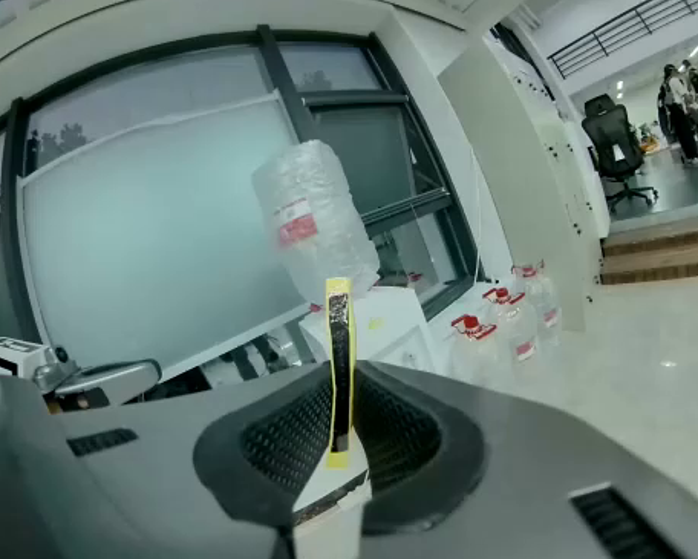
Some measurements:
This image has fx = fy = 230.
**Question:** Depth reading at the point at <332, 52>? No need to be exact.
**Answer:** 1227 mm

**Question:** So how far away from us is the spot located at <335, 343> in this picture? No need to be exact.
**Answer:** 106 mm

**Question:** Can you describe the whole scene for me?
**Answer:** This is a bright indoor space with a pale floor, white walls and a large dark-framed window that is partly covered by a pale panel. A big clear bottle stands near the window, with smaller clear bottles with red caps on the floor to its right. In the background on the right, there are wooden steps, a black office chair and at least one person.

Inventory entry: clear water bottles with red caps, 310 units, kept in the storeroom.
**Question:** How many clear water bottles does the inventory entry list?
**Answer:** The entry lists 310 units.

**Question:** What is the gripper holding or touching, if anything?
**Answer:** A narrow upright object with a dark middle and yellow edges is between the gripper's jaws.

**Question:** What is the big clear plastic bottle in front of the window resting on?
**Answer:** A white box-shaped unit

